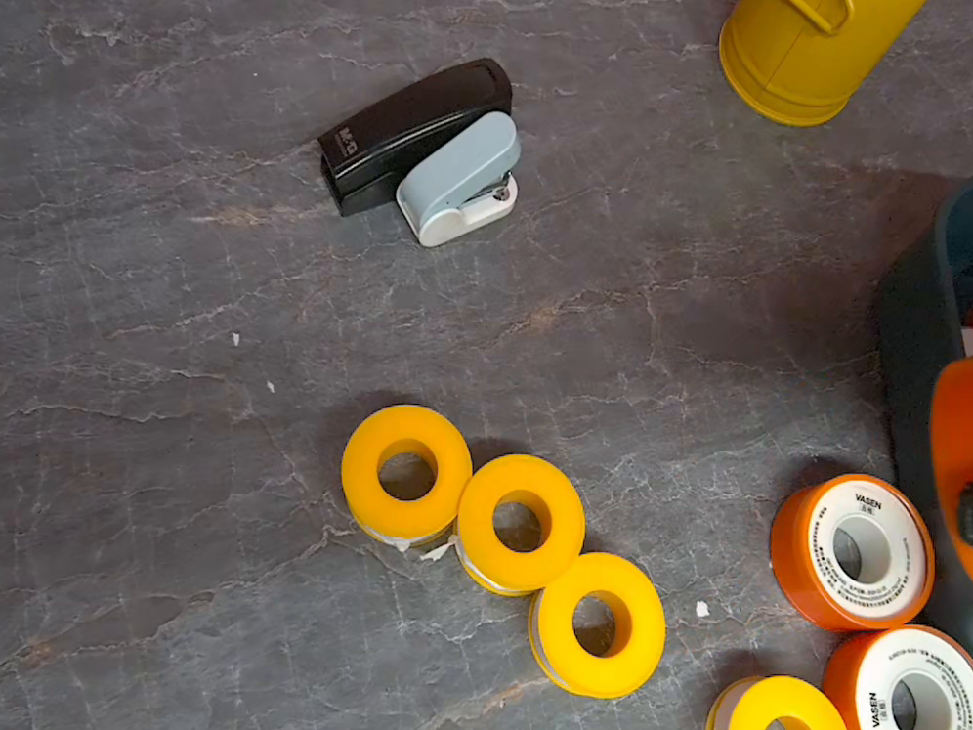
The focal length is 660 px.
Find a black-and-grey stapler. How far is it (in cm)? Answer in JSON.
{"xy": [412, 123], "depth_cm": 32.3}
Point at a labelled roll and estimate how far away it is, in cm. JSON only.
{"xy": [849, 542], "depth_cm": 34.4}
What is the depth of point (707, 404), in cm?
35.3
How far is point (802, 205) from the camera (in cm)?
40.0
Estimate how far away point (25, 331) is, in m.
0.308
